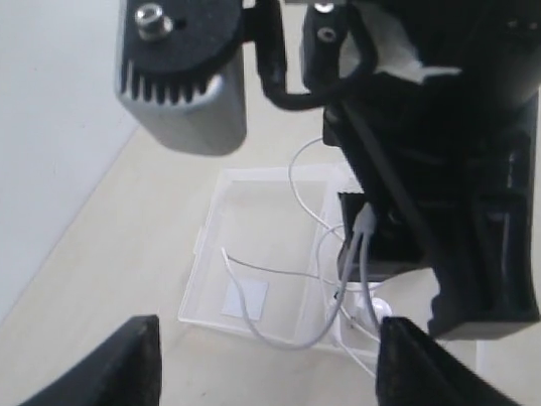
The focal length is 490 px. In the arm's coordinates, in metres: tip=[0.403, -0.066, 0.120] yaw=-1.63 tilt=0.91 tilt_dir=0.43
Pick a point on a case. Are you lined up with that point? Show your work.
Case: at (250, 216)
Spot straight below the gripper: (436, 394)
Gap right in the picture ≈ -0.112 m
Gap up in the picture ≈ 0.122 m
Picture right, in the arm's axes = (cos(yaw), sin(yaw)) = (cos(-1.63), sin(-1.63)) = (-0.059, -0.998)
Picture up, in the arm's axes = (-sin(yaw), cos(yaw)) = (0.998, -0.059)
Move = gap right × picture right + gap up × picture up = -0.112 × (-0.059, -0.998) + 0.122 × (0.998, -0.059) = (0.128, 0.105) m
New position = tip + move = (0.403, -0.066) + (0.128, 0.105) = (0.531, 0.039) m
Length of the move = √(0.128² + 0.105²) = 0.166 m
Lined up (within 0.02 m)? 0.166 ≥ 0.02, so no
